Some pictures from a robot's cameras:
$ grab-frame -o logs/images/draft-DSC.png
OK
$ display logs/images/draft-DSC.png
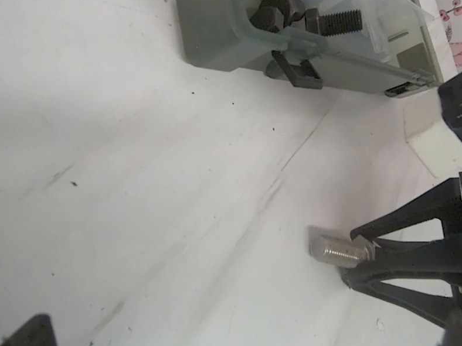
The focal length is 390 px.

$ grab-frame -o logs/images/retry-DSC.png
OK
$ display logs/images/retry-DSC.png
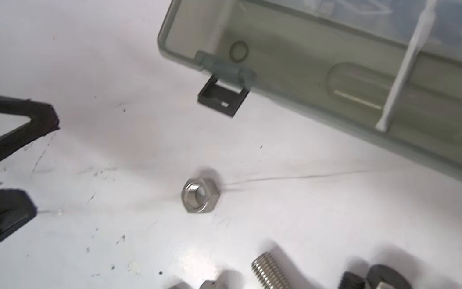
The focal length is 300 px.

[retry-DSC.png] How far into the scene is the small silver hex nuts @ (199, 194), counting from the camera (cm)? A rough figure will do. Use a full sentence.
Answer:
The camera is separated from the small silver hex nuts @ (199, 194) by 23 centimetres.
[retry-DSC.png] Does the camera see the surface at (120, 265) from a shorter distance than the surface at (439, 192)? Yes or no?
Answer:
No.
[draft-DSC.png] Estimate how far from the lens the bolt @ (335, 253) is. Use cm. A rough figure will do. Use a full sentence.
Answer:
Judging by eye, the bolt @ (335, 253) is 25 centimetres from the camera.
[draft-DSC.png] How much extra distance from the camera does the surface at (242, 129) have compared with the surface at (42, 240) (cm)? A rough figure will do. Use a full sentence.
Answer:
The camera's distance to the surface at (242, 129) is greater than its distance to the surface at (42, 240) by 8 centimetres.
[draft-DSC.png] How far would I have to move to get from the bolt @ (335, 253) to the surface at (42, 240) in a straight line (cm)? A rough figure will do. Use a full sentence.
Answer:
The 3D distance between the bolt @ (335, 253) and the surface at (42, 240) comes to 17 centimetres.
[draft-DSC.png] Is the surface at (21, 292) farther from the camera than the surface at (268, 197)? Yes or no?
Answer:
No.
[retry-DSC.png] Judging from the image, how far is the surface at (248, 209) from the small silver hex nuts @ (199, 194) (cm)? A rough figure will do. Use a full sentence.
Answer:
Taking depth into account, the surface at (248, 209) and the small silver hex nuts @ (199, 194) are 4 centimetres apart.
